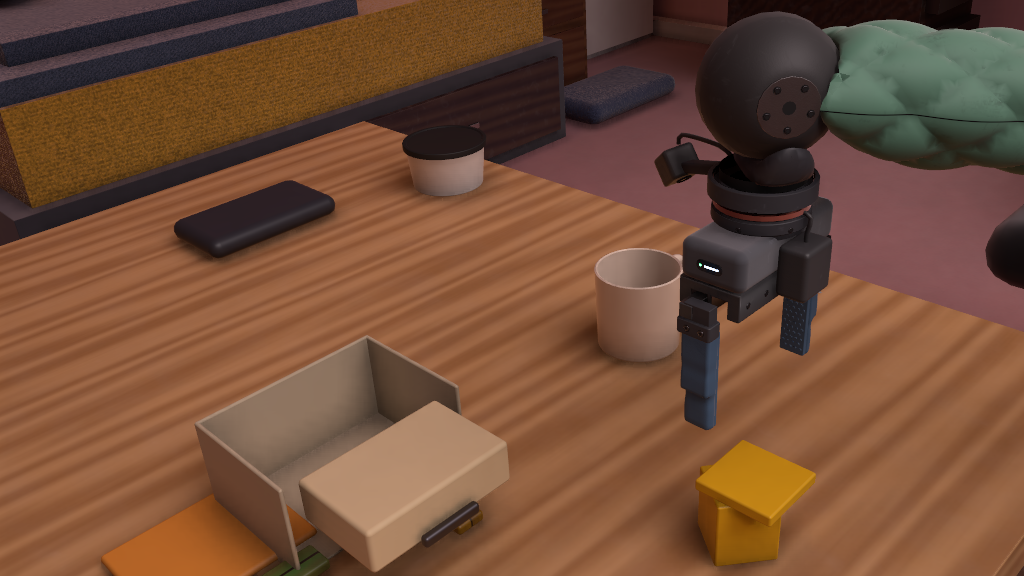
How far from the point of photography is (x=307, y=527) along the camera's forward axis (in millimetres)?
796

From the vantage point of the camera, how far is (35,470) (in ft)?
2.95

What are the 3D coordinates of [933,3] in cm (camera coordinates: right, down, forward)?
(147.8, -99.8, 337.7)

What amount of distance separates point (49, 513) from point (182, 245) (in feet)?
1.76

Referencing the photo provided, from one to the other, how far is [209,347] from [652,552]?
1.859ft

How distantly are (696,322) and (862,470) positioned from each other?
12.30 inches

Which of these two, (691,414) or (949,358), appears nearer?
(691,414)

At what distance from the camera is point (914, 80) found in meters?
0.55

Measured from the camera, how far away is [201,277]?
1.23 m

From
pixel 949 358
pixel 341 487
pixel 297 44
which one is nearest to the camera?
pixel 341 487

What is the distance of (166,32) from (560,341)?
2.06 meters

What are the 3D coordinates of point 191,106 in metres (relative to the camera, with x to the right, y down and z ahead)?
(-0.886, -0.502, 2.661)

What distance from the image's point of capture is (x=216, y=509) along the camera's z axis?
2.700 ft

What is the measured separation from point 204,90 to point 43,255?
1.47 metres

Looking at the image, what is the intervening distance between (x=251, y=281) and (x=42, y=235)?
15.25 inches

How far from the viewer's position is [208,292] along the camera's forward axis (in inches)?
46.83

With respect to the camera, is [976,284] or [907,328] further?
[976,284]

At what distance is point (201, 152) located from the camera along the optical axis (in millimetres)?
2725

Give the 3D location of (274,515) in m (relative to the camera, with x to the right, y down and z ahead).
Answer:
(-0.182, 0.175, 0.739)

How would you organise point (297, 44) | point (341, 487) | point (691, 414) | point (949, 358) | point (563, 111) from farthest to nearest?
point (563, 111) → point (297, 44) → point (949, 358) → point (341, 487) → point (691, 414)

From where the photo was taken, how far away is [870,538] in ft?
2.48

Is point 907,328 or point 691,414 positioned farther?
point 907,328

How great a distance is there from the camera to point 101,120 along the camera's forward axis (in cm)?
249.8
